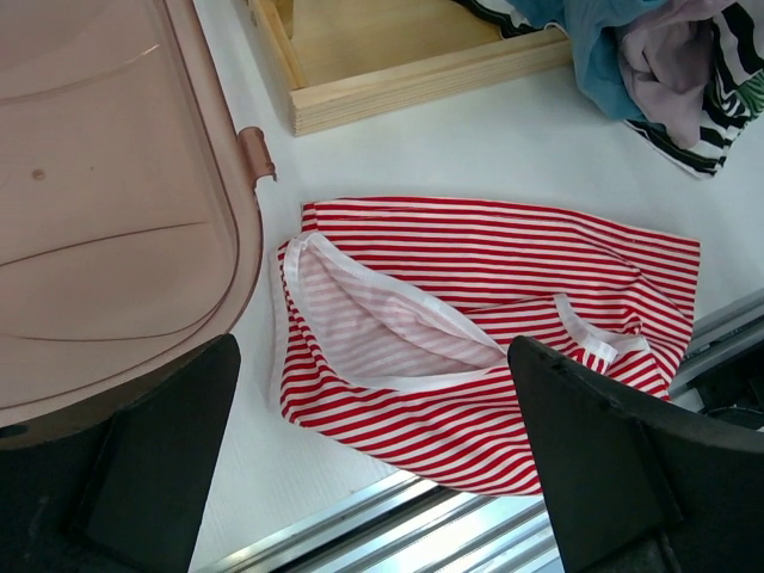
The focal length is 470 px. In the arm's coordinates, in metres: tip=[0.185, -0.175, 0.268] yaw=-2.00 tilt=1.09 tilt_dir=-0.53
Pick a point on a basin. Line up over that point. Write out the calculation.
Basin: pixel (108, 179)
Where the gripper would land: (325, 375)
Offset right in the picture ≈ -0.190 m
Offset up in the picture ≈ 0.163 m
Picture right, in the arm's axes = (cos(yaw), sin(yaw)) = (cos(-2.00), sin(-2.00)) = (-0.416, -0.909)
Picture up, in the arm's axes = (-sin(yaw), cos(yaw)) = (0.909, -0.416)
Move = offset right * picture right + offset up * picture up = -0.190 * (-0.416, -0.909) + 0.163 * (0.909, -0.416) = (0.227, 0.105) m
Target = tip + move = (0.185, -0.175) + (0.227, 0.105) = (0.412, -0.070) m
Distance to move = sqrt(0.227^2 + 0.105^2) = 0.250 m
Lined up already (within 0.02 m)? 0.250 >= 0.02, so no
